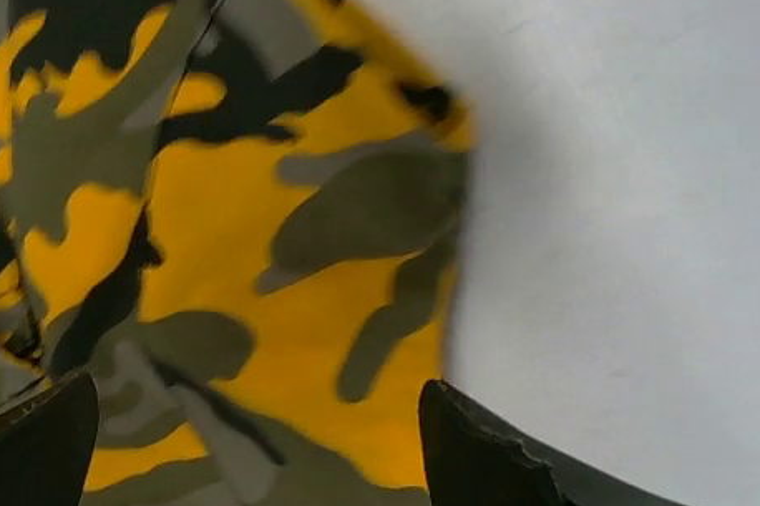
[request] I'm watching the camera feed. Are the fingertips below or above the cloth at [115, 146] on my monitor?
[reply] Below.
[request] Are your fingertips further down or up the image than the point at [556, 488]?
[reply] Up.
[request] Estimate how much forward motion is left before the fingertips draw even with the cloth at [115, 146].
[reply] 12.9 cm.
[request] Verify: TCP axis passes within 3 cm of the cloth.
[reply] No.
